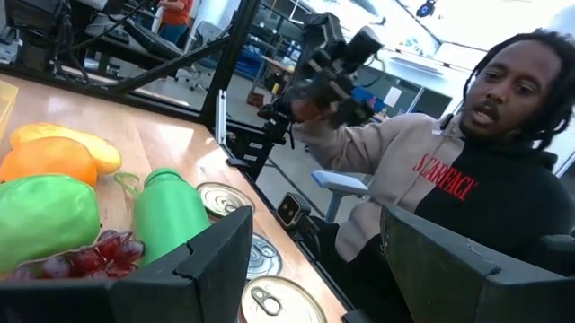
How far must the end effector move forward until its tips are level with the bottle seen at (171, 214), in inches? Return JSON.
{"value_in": 5.7}
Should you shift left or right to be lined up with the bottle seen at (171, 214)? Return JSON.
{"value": "left"}
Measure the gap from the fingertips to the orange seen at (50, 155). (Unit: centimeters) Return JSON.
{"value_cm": 30.1}
